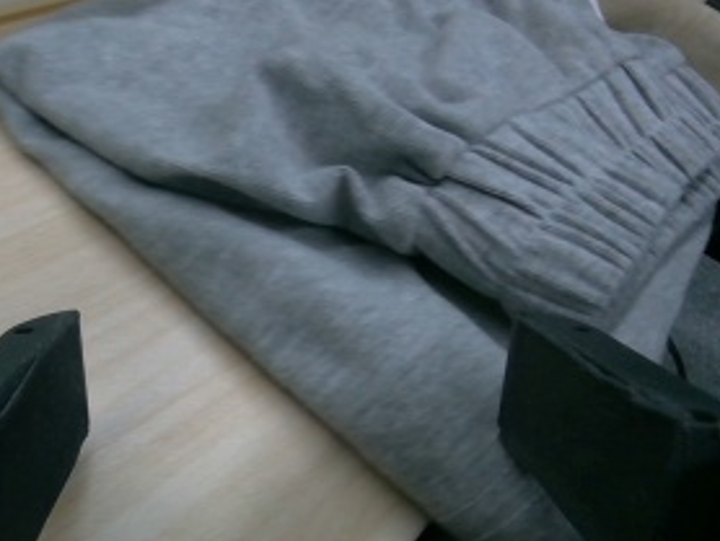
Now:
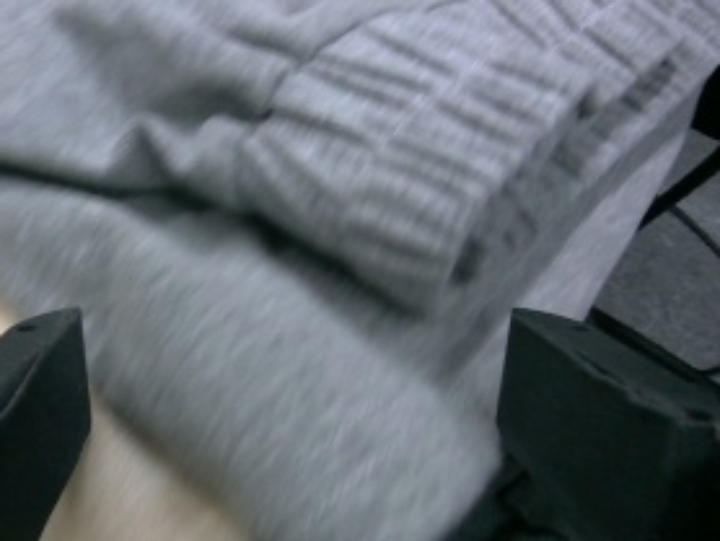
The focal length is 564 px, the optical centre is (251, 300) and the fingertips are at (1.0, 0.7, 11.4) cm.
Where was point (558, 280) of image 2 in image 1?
[634, 331]
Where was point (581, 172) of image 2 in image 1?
[654, 248]
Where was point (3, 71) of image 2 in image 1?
[188, 105]
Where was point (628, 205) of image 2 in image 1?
[676, 278]
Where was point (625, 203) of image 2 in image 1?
[674, 275]
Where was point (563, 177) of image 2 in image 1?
[644, 254]
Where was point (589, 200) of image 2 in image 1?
[656, 274]
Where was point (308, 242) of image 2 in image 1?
[469, 282]
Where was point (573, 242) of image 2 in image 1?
[640, 303]
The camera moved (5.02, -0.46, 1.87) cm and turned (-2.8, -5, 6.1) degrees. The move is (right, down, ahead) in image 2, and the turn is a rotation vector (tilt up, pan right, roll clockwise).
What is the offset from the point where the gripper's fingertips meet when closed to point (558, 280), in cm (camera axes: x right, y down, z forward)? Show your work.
Match in image 1: (634, 331)
Lens distortion: small
With the camera's turn undone = (634, 331) rotated by (2.8, 5, -6.1) degrees = (710, 258)
Shift in x = 710 - 558 = 152 px
Pixels from centre = 710 - 251 = 459 px
Depth = (focal length × move right - pixels from centre × move ahead) / shift = (564 × 5.02 - 459 × 1.87) / 152 = (2831.28 - 858.33) / 152 = 1972.95 / 152 = 13.0 cm
Right of the camera = (x - centre x) × depth / focal length = (558 - 251) × 13.0 / 564 = 7.1 cm
Down from the camera = (y - centre y) × depth / focal length = (280 - 300) × 13.0 / 564 = -0.5 cm
Offset = (right, down, depth) - fingertips = (7.1, -0.5, 13.0) - (1.0, 0.7, 11.4) = (6.1, -1.2, 1.6) cm
Would the fingertips close on that exact spot? no
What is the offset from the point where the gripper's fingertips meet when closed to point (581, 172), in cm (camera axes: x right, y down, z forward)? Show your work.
Match in image 1: (654, 248)
Lens distortion: small
With the camera's turn undone = (654, 248) rotated by (2.8, 5, -6.1) degrees = (727, 167)
Shift in x = 727 - 581 = 146 px
Pixels from centre = 727 - 251 = 476 px
Depth = (focal length × move right - pixels from centre × move ahead) / shift = (564 × 5.02 - 476 × 1.87) / 146 = (2831.28 - 890.12) / 146 = 1941.16 / 146 = 13.3 cm
Right of the camera = (x - centre x) × depth / focal length = (581 - 251) × 13.3 / 564 = 7.8 cm
Down from the camera = (y - centre y) × depth / focal length = (172 - 300) × 13.3 / 564 = -3.0 cm
Offset = (right, down, depth) - fingertips = (7.8, -3.0, 13.3) - (1.0, 0.7, 11.4) = (6.8, -3.7, 1.9) cm
Would the fingertips close on that exact spot? no
